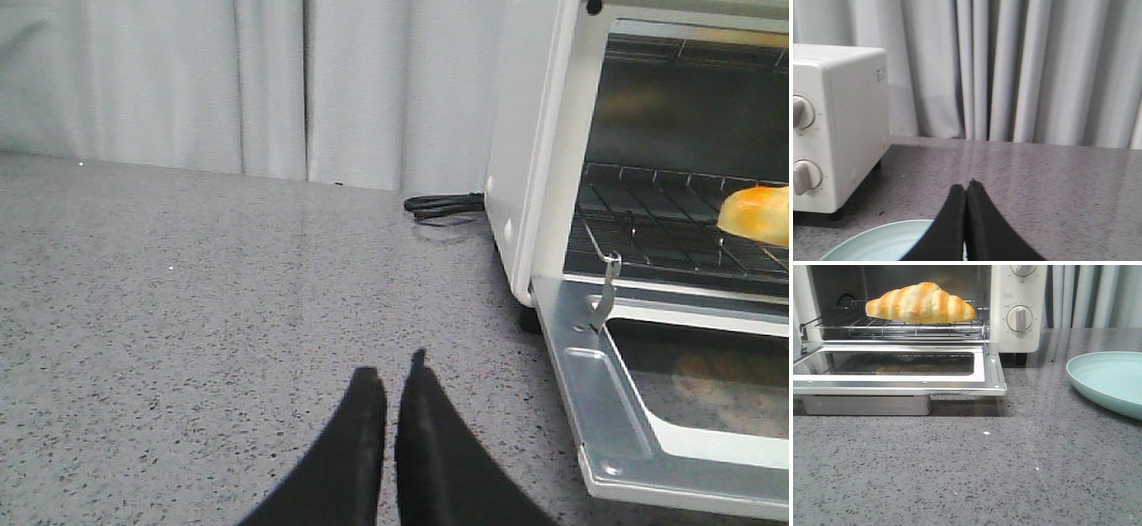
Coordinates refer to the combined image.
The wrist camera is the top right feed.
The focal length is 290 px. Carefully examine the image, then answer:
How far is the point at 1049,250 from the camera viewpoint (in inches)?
13.58

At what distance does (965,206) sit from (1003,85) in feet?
1.881

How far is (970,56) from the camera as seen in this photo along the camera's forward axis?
62.6 centimetres

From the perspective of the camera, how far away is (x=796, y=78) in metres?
0.302

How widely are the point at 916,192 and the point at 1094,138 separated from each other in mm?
454

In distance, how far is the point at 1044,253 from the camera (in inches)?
13.48

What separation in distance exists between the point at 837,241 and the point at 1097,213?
1.127 feet

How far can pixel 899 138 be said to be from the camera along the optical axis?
2.186 ft

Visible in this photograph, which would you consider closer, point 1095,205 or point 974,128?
point 1095,205

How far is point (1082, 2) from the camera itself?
0.579 m

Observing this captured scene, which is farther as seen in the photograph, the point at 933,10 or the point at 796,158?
the point at 933,10

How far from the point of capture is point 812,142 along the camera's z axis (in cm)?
32.4

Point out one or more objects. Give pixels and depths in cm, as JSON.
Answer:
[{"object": "oven", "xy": [832, 125], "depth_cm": 32.6}]

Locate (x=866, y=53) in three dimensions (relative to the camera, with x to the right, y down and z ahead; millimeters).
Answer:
(-144, -110, 417)

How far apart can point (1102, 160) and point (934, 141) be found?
355 mm

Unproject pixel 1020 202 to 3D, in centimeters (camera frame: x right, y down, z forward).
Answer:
(8.0, 10.7, 43.9)

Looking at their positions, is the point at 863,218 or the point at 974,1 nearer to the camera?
the point at 863,218

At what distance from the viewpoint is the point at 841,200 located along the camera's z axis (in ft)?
1.180
